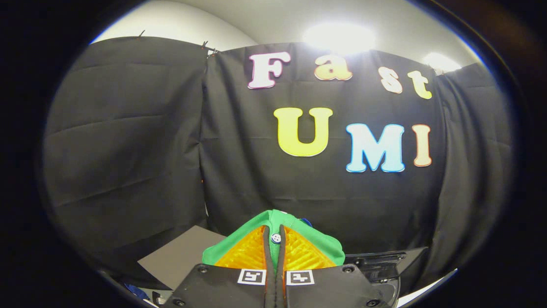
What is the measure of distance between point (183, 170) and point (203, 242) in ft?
1.81

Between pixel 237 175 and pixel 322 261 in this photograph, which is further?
pixel 237 175

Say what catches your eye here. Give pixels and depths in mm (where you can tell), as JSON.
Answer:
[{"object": "green garment", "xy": [275, 220]}, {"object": "black booth wall", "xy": [156, 141], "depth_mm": 668}, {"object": "grey panel", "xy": [182, 259], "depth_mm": 296}]

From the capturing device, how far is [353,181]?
0.80 metres

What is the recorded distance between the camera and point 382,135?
2.470 ft

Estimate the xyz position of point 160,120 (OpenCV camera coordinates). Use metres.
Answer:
(-0.592, -0.213, 0.672)

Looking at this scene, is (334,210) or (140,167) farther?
(334,210)

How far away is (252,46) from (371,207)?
56.61 inches

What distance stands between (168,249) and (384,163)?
1.08 metres

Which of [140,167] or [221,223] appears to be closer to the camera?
[140,167]

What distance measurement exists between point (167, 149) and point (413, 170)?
141.7 centimetres

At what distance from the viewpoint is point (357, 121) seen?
0.80 meters

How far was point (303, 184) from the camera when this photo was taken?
0.87m

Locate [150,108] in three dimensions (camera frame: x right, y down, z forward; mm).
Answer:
(-625, -275, 607)

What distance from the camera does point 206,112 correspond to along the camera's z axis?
0.90m

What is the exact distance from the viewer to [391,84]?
2.382 feet

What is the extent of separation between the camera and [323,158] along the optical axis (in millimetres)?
853

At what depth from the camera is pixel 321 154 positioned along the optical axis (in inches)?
33.74
